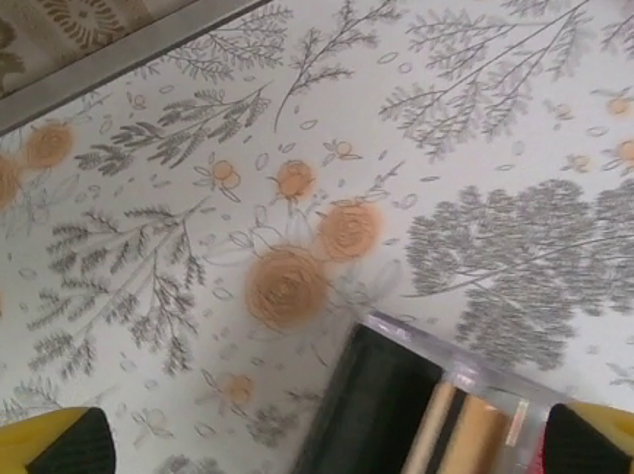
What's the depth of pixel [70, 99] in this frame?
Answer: 13.1 inches, roughly.
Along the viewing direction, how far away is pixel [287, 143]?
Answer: Roughly 11.7 inches.
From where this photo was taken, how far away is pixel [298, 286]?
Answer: Looks like 10.9 inches.
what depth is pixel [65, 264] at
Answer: Approximately 11.6 inches.
